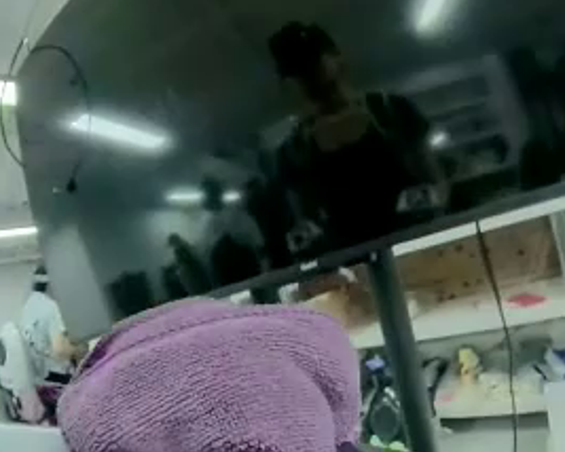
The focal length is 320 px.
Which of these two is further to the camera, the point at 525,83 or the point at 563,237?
the point at 563,237

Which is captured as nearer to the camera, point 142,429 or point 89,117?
point 142,429

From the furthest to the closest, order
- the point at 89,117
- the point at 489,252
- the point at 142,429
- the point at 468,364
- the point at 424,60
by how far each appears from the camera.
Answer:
1. the point at 489,252
2. the point at 468,364
3. the point at 89,117
4. the point at 424,60
5. the point at 142,429

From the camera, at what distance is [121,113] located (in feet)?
1.802

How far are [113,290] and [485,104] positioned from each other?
2.175ft

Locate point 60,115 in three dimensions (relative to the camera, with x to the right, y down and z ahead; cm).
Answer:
(-48.0, -25.5, 63.2)

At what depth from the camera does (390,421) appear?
1.191m

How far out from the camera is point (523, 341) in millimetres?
1458

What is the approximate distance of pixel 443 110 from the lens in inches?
13.12

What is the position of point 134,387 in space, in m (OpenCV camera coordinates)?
(-0.042, 0.043, 0.078)

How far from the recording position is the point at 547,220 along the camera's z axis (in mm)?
1502

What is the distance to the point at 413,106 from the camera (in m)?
0.349

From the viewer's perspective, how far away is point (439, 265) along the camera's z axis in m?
1.892

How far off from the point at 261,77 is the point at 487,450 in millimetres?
1616

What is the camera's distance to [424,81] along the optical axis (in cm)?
34.1

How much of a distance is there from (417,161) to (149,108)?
42.9 centimetres

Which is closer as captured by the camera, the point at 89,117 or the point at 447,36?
the point at 447,36

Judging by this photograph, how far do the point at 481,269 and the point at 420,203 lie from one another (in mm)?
1759

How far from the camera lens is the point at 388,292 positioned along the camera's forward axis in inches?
18.14

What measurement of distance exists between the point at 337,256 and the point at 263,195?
0.427 ft

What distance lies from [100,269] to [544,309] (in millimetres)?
1513

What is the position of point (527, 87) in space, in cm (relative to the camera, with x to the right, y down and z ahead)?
(25.9, -16.2, 28.9)

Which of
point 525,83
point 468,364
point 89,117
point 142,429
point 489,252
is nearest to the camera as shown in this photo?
point 142,429
